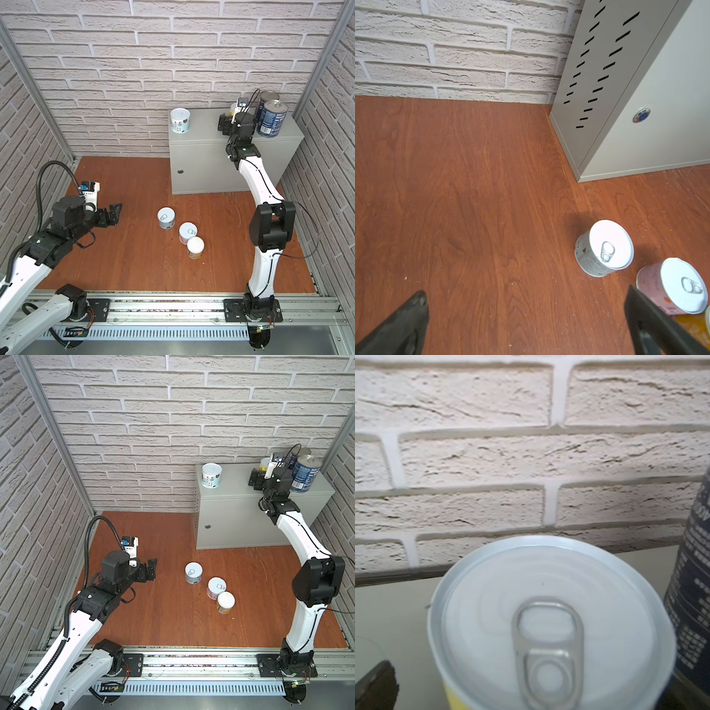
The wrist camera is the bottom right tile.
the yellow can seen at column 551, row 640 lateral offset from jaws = 1 centimetre right
